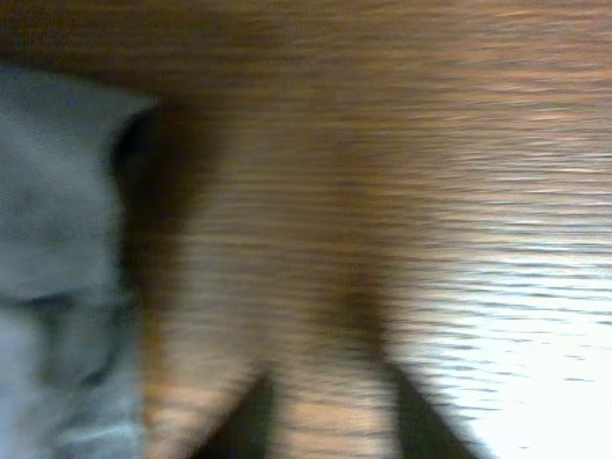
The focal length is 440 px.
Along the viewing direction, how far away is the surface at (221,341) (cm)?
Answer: The depth is 10.6 cm.
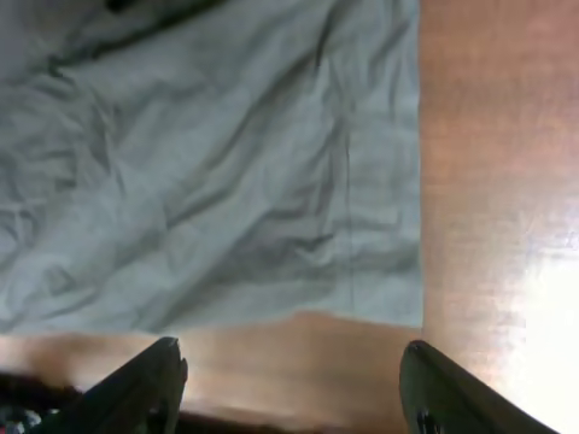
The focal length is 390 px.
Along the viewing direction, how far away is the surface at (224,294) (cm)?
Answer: The depth is 31.0 cm.
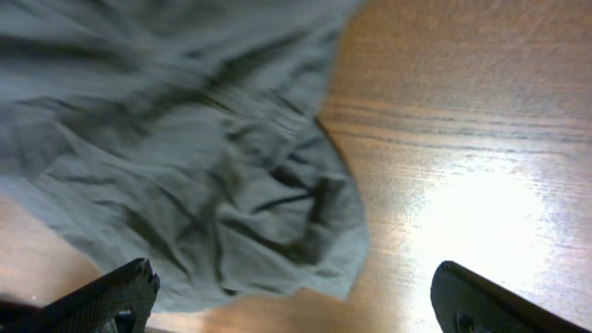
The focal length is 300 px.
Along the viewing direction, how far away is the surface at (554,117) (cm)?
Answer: The depth is 18.7 cm.
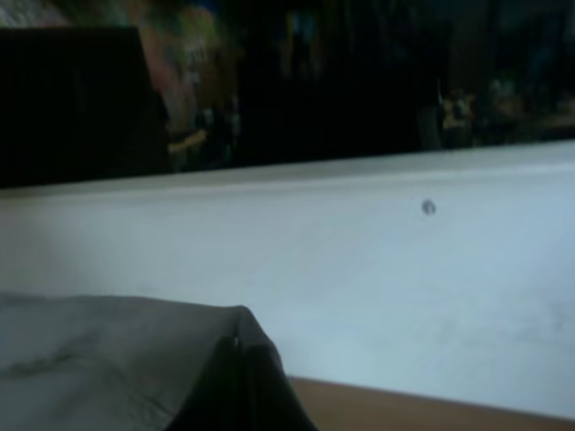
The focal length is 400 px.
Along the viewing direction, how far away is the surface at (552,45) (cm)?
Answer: The depth is 59.0 cm.
